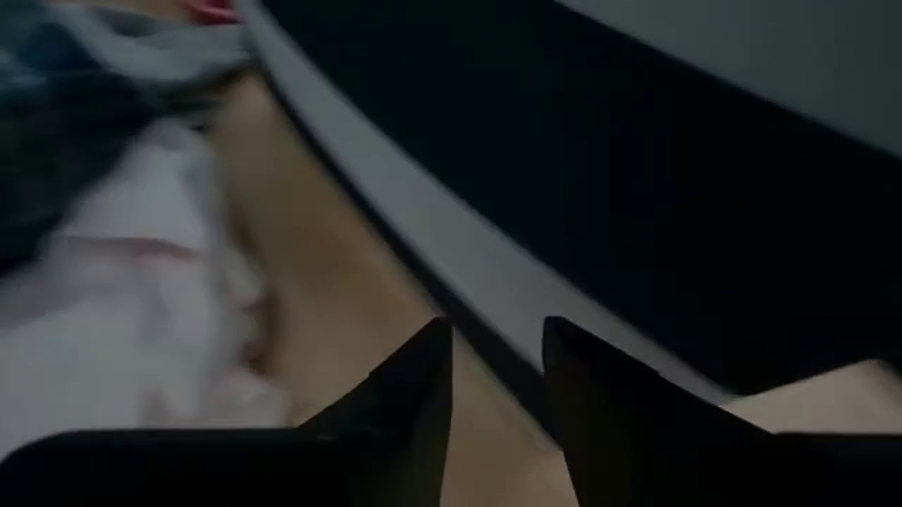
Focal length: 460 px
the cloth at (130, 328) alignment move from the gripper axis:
0.150 metres to the left, 0.042 metres down.
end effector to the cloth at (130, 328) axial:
0.075 metres.
